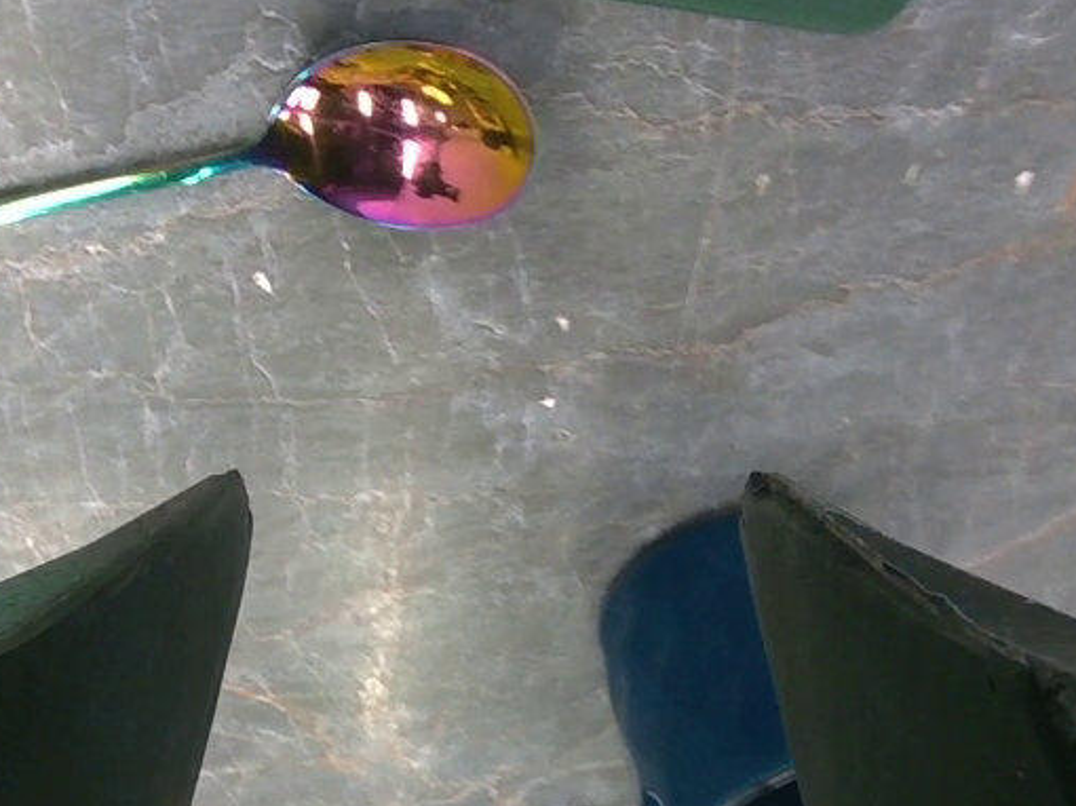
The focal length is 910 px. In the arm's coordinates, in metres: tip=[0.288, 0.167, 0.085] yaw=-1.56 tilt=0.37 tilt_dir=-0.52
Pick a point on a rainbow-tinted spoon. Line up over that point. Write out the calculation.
Rainbow-tinted spoon: at (399, 123)
Spot straight below the gripper: (431, 284)
Error right in the image ~ -0.008 m
Error up in the image ~ 0.045 m
Image right, in the arm's axes = (cos(yaw), sin(yaw)) = (cos(-1.56), sin(-1.56)) = (0.011, -1.000)
Image up, in the arm's axes = (-sin(yaw), cos(yaw)) = (1.000, 0.011)
Move = error right * image right + error up * image up = -0.008 * (0.011, -1.000) + 0.045 * (1.000, 0.011) = (0.045, 0.008) m
New position = tip + move = (0.288, 0.167) + (0.045, 0.008) = (0.333, 0.175) m
Distance to move = sqrt(0.045**2 + 0.008**2) = 0.046 m
Lined up before the move (within 0.02 m)? 0.046 >= 0.02, so no
